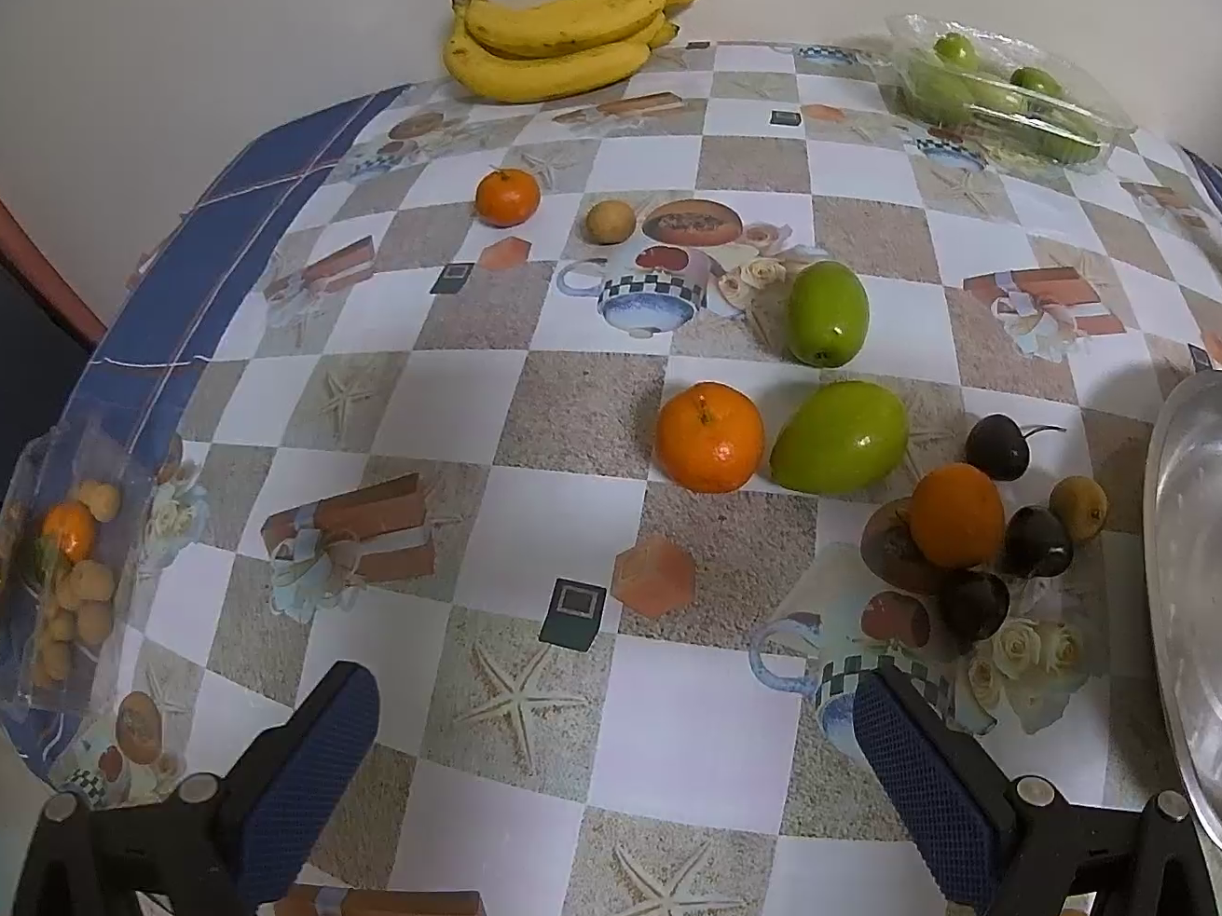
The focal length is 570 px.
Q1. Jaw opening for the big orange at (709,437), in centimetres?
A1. About 4 centimetres.

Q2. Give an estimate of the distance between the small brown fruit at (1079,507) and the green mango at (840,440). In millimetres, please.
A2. Roughly 105 millimetres.

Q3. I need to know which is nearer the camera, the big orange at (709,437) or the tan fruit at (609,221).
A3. The big orange is closest.

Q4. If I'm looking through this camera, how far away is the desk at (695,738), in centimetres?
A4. Maybe 18 centimetres.

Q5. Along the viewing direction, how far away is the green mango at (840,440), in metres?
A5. It's about 0.18 metres away.

